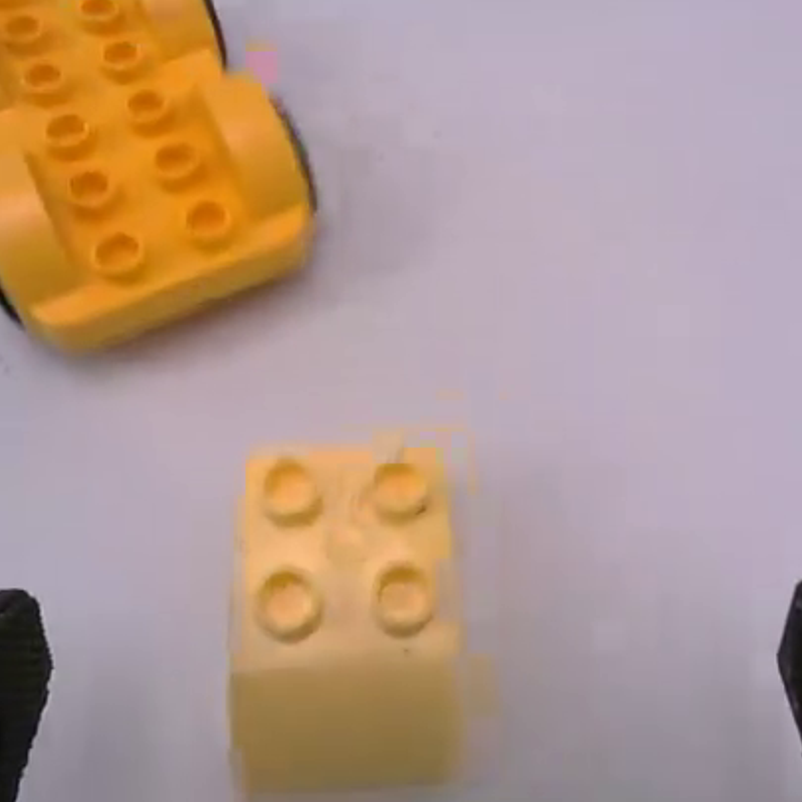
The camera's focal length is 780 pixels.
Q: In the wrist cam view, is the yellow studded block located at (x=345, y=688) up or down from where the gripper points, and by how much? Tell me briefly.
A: Around 11 mm down, I think.
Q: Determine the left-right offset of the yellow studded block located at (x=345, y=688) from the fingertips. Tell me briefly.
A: Around 9 mm to the left.
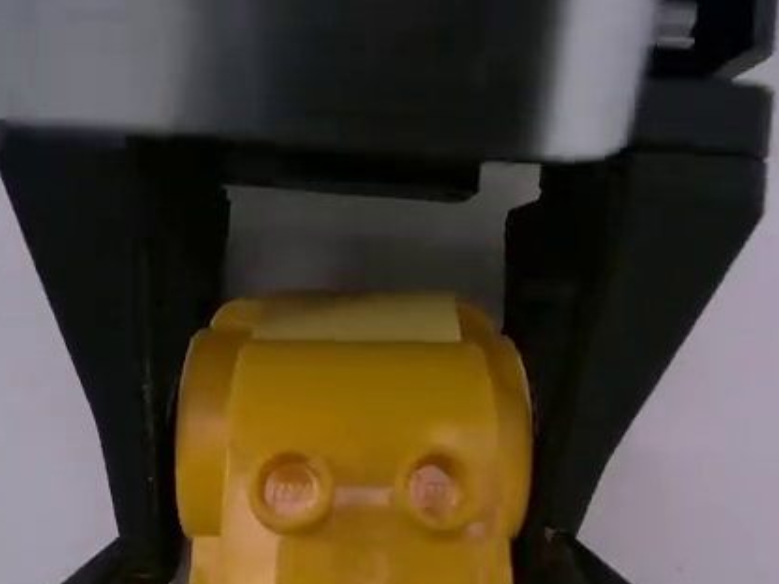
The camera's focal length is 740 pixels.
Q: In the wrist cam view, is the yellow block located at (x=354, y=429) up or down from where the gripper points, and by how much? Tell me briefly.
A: Around 20 mm up, I think.
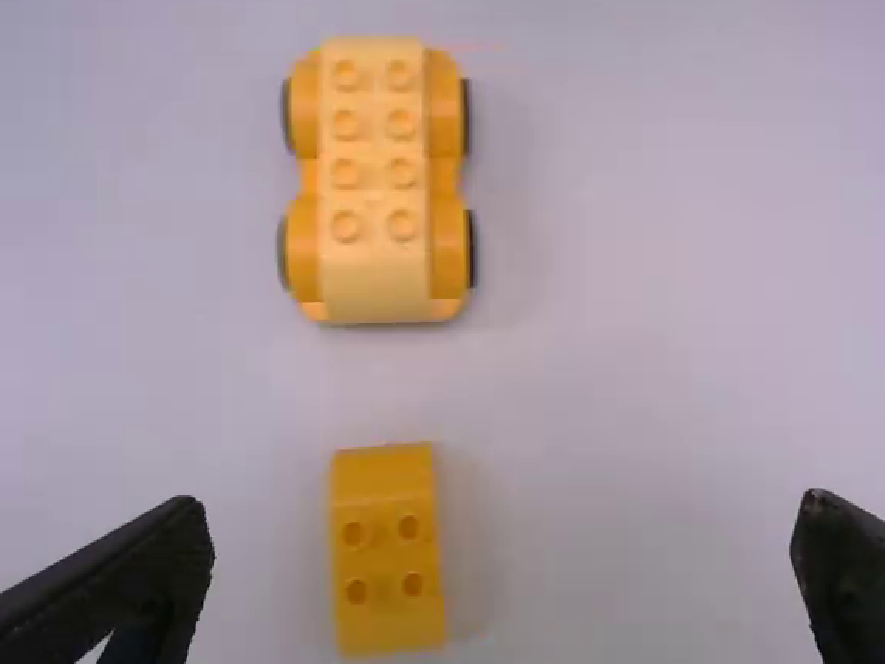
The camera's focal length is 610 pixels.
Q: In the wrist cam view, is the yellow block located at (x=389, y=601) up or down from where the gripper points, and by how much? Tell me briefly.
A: Around 79 mm down, I think.
